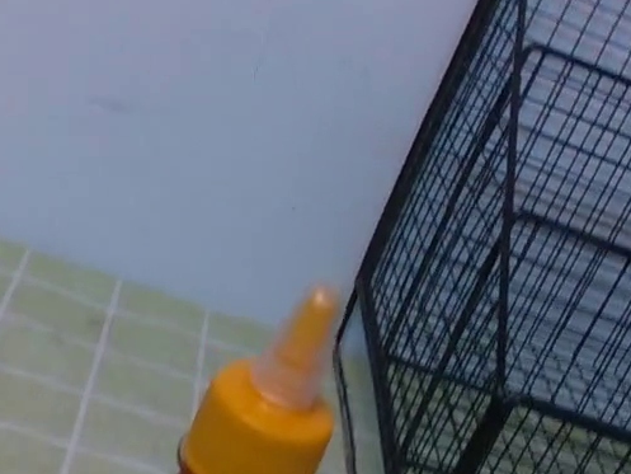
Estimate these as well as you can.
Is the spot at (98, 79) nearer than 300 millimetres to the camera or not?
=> nope
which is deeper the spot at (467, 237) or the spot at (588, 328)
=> That would be the spot at (588, 328).
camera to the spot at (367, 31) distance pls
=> Maybe 544 millimetres.
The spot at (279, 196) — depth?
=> Roughly 580 millimetres from the viewpoint.
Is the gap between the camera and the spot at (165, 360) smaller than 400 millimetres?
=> nope
